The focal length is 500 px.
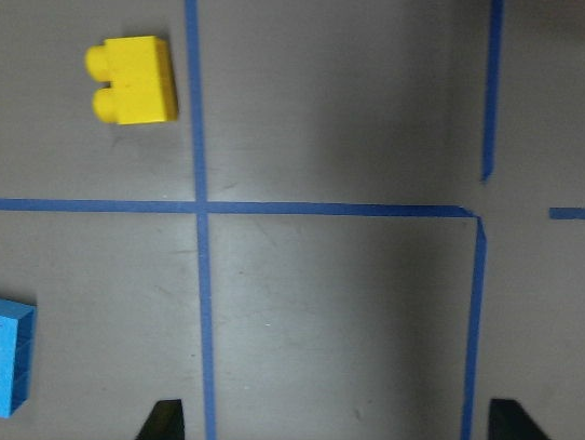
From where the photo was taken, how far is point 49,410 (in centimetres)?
46.7

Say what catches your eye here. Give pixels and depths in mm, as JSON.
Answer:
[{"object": "yellow block", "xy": [134, 79], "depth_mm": 375}]

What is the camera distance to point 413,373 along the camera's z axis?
45.2cm

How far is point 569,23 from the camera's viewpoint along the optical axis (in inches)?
15.32

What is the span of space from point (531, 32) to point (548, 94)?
5.0 cm

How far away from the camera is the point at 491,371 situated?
0.45 m

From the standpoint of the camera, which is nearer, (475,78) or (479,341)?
(475,78)

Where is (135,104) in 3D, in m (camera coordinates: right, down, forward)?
(-0.118, -0.087, 0.379)

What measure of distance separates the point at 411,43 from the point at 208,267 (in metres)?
0.25

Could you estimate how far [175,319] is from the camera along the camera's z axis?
445mm

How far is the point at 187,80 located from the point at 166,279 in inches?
6.64

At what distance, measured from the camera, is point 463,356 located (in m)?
0.45

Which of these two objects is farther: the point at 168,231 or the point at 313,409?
the point at 313,409

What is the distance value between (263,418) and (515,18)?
403 mm

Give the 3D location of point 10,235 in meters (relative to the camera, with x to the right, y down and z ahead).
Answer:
(-0.242, 0.013, 0.433)

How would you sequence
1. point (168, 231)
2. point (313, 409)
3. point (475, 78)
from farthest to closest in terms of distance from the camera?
point (313, 409)
point (168, 231)
point (475, 78)

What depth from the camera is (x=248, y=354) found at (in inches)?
17.73

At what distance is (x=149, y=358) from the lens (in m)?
0.45
